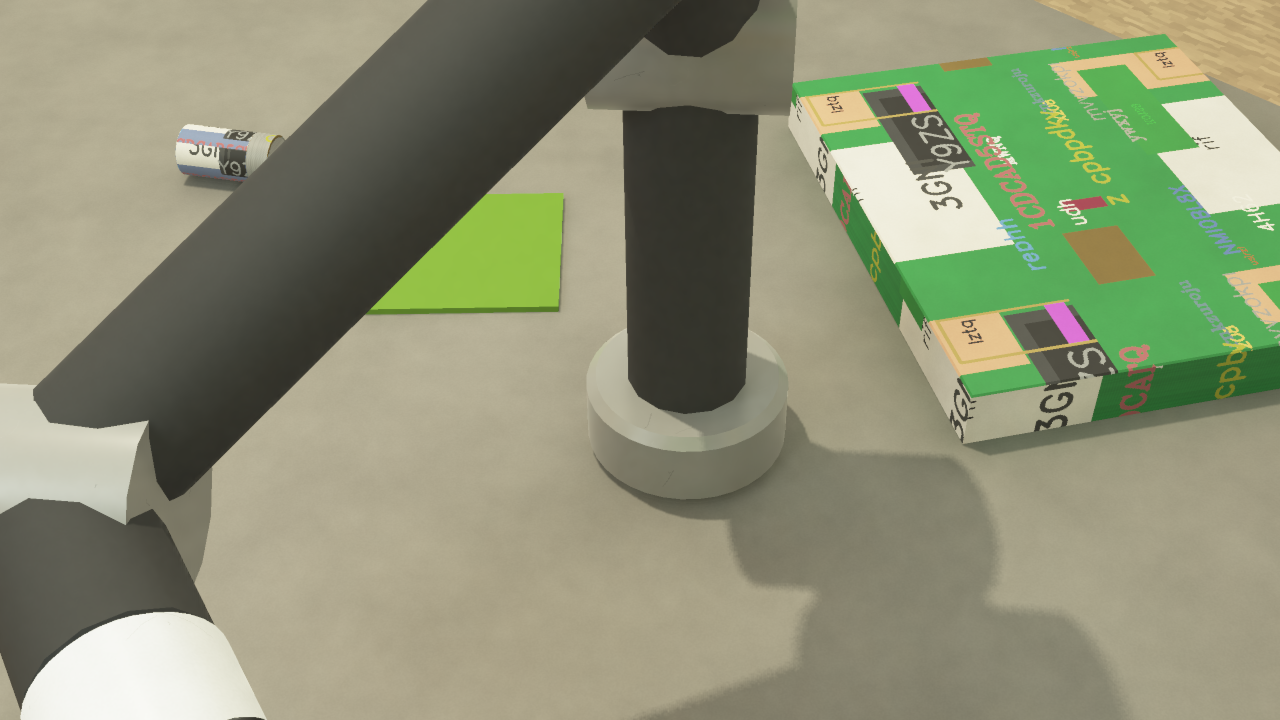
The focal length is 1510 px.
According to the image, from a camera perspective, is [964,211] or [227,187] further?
[227,187]

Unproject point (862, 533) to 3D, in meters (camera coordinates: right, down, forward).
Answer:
(0.088, 0.068, 0.594)

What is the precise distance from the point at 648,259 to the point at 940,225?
0.201m

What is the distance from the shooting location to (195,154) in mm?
764

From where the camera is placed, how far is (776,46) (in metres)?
0.477

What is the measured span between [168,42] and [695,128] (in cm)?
49.2

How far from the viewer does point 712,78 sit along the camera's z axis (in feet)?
1.595

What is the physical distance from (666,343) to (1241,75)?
6.256 ft

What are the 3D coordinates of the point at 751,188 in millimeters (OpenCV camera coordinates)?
(40, -62, 541)

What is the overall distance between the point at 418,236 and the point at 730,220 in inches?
6.37

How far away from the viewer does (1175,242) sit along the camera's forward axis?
68.6 centimetres

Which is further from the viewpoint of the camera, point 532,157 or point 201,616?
point 532,157

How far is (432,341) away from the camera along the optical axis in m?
0.683

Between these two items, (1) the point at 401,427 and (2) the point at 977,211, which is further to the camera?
(2) the point at 977,211

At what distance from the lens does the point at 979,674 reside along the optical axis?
1.783 ft

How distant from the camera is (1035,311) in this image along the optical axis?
0.651 meters

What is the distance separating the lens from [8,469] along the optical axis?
38.4 centimetres
